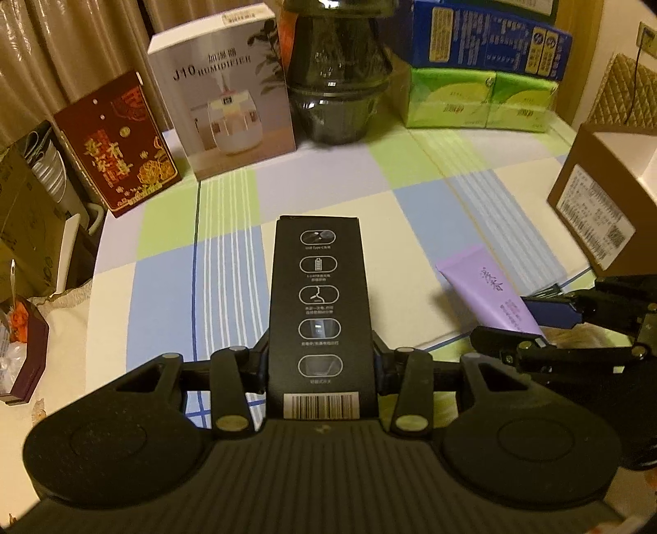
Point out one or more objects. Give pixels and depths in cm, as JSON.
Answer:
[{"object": "white carton", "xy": [224, 103], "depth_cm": 28.9}]

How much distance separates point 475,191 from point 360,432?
0.331 meters

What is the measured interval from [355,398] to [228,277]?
0.201 meters

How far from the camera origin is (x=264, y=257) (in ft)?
0.939

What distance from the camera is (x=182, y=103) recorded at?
0.885 ft

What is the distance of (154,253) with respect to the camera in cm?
29.8

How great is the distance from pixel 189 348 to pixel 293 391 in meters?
0.169

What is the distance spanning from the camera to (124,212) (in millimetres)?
336

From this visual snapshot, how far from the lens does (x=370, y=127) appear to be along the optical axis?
395mm

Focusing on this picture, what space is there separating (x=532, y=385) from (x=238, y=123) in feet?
1.149

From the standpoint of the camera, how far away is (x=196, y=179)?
361 millimetres

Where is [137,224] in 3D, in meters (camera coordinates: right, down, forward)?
(-0.227, -0.045, 0.325)

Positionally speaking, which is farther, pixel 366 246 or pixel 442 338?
pixel 366 246

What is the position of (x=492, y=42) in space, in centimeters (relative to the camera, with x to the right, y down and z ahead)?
(22.0, -28.5, 27.5)

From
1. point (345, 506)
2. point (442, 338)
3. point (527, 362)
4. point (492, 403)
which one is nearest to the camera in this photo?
point (345, 506)

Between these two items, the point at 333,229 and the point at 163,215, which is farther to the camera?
the point at 163,215

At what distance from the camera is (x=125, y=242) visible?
12.21 inches

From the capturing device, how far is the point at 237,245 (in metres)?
0.296
